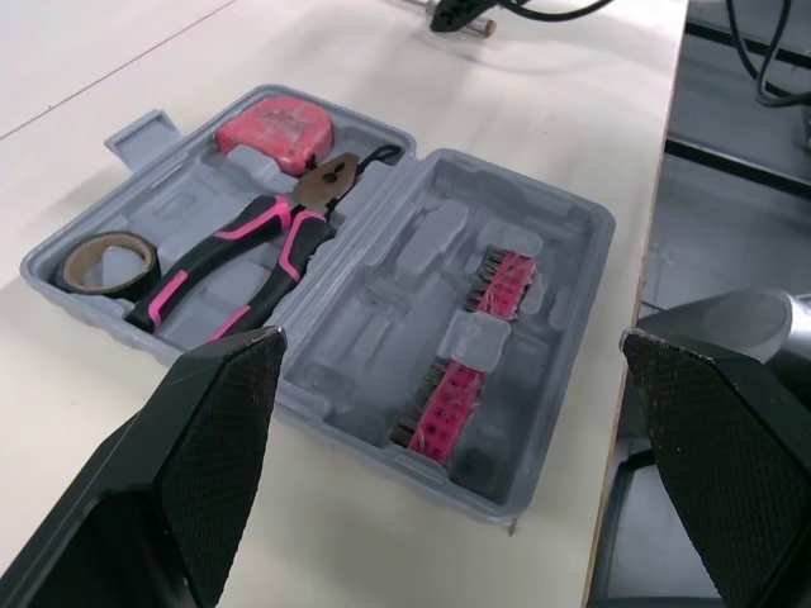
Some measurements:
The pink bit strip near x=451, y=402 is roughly 1.7 centimetres across.
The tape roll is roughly 4.4 centimetres across.
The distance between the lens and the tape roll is 24.4 centimetres.
